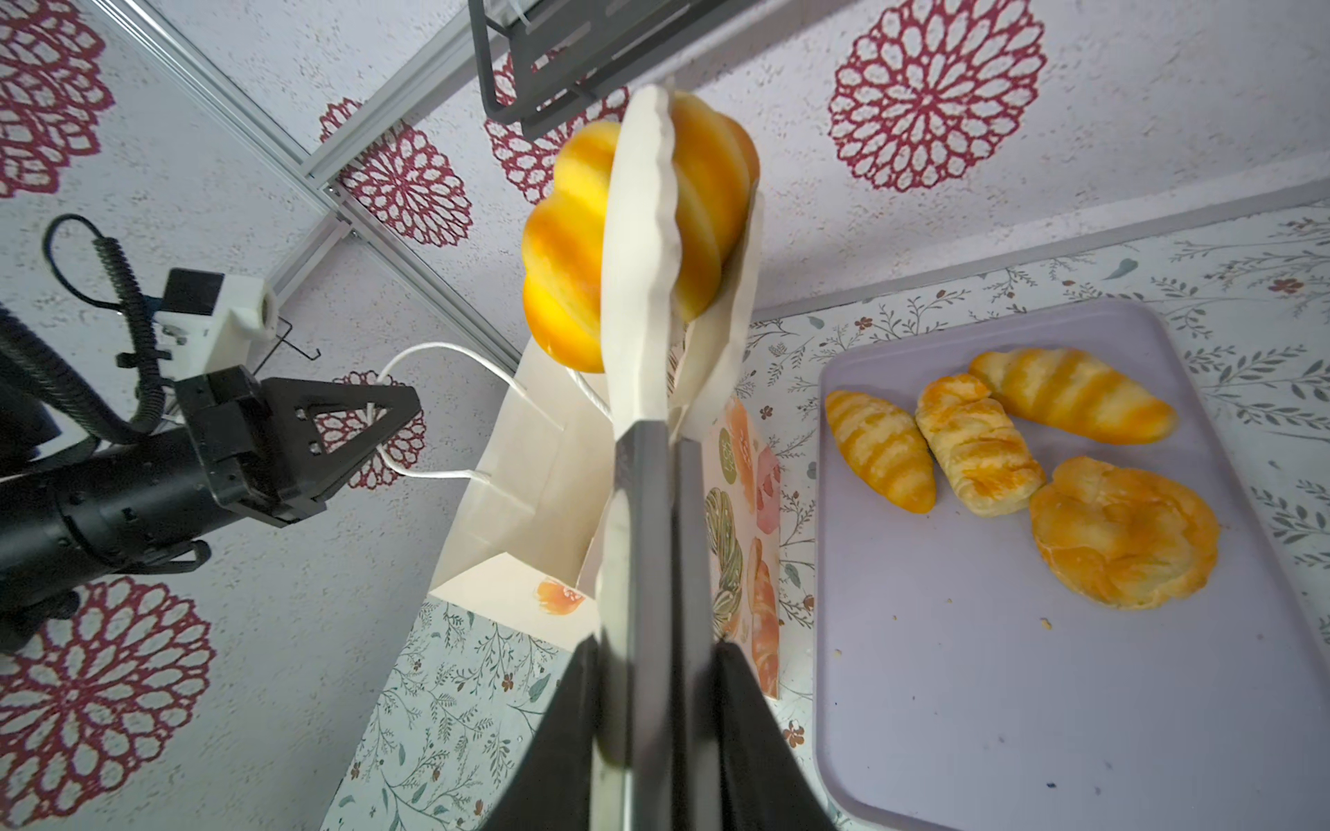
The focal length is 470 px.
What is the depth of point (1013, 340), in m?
0.431
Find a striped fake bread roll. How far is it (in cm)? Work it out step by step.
Position in the image: (1060, 388)
Edges: (1062, 429), (1086, 353)
Size in pixels = √((1086 - 1062)² + (429 - 353)²) = 80 px
Physical size ≈ 5.8 cm
Depth = focal length · physical size / size in pixels = 470 · 5.8 / 80 = 34.1 cm
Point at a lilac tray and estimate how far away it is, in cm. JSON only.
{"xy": [1115, 719], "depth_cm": 27.9}
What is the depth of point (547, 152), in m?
0.563
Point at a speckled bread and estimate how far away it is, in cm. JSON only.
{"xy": [995, 474], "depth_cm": 34.5}
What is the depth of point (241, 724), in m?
0.567
